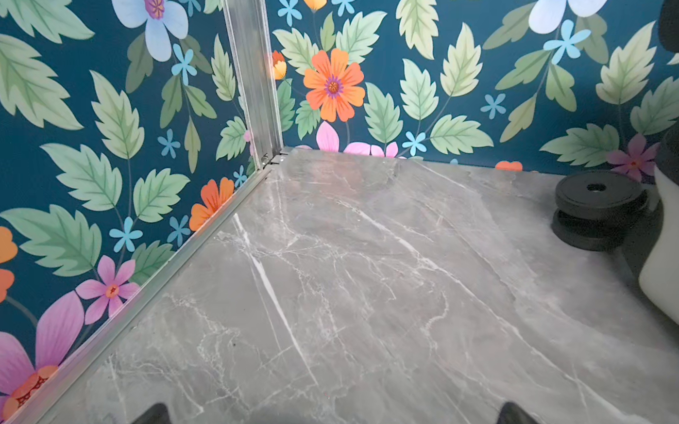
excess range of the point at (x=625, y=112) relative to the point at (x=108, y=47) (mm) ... 78
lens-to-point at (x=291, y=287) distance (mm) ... 272
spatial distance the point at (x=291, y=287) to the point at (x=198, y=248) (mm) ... 116
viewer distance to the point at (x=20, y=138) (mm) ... 233
